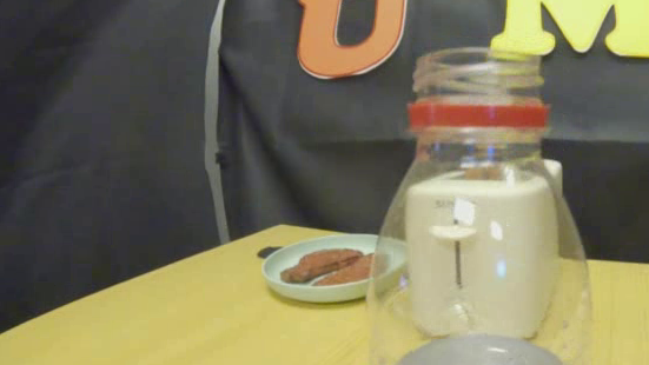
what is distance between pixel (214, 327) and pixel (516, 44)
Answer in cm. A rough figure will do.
66 cm

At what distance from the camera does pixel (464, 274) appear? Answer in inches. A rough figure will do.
3 in

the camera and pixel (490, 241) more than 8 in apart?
no

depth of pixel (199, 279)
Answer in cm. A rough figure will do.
62 cm

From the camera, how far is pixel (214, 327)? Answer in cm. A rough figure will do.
43 cm

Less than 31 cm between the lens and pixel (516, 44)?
no

